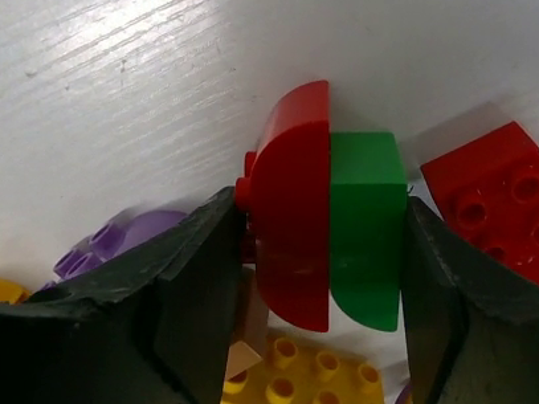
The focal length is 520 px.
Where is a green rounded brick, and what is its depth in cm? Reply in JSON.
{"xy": [366, 221], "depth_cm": 13.1}
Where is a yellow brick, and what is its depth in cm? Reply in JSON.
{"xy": [307, 394], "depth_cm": 16.9}
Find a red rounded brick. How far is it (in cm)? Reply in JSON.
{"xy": [289, 208], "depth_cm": 12.9}
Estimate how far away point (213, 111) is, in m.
0.151
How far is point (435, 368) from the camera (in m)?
0.090
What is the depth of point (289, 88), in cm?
14.9
